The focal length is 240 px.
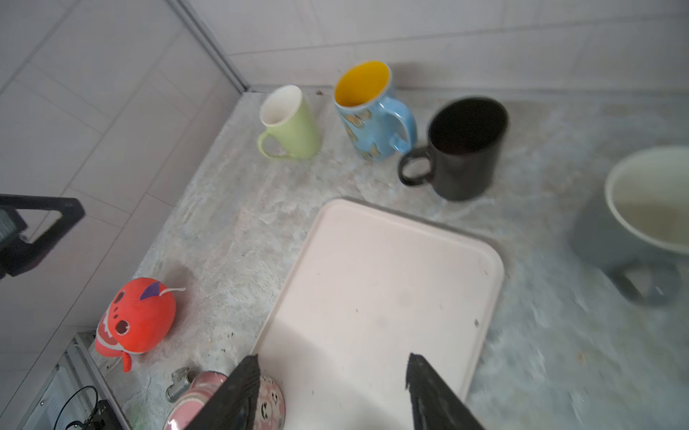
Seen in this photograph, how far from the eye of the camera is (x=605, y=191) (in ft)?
0.652

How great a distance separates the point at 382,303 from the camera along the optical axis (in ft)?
1.085

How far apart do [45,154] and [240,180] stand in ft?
1.165

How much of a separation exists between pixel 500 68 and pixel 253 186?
18.89 inches

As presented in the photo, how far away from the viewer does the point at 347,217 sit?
1.312 ft

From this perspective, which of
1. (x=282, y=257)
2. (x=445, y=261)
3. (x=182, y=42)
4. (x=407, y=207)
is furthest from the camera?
(x=182, y=42)

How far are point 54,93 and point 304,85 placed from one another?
1.596 feet

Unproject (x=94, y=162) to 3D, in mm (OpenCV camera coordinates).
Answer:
(-515, -143, 524)

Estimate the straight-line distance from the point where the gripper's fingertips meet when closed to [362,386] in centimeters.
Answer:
25.1

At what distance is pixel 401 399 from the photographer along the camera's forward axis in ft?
0.930

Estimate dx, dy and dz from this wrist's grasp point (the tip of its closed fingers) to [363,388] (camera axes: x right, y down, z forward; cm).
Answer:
(4.1, 13.3, 20.9)

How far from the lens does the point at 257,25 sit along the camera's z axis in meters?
0.519

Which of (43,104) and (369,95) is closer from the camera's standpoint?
(369,95)

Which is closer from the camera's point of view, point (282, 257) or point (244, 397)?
point (244, 397)

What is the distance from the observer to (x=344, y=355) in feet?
1.067

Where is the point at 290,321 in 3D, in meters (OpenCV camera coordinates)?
(-0.064, 0.129, 0.374)

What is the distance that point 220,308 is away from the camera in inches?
17.30

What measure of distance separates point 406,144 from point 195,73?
592 millimetres

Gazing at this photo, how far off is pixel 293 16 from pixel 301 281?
468 millimetres

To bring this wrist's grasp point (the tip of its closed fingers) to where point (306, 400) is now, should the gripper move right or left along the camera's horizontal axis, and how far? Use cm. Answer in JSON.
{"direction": "left", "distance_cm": 3.3}

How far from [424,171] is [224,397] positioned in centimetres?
38.1

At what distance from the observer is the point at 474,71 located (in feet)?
1.296

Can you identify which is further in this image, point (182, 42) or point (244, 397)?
point (182, 42)

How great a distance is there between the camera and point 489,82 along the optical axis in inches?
15.67

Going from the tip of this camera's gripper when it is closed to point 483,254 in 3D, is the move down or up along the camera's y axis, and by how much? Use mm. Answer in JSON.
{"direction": "up", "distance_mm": 24}

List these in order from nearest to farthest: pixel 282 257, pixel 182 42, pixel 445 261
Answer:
pixel 445 261
pixel 282 257
pixel 182 42

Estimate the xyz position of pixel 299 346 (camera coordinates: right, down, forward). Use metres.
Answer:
(-0.048, 0.157, 0.355)
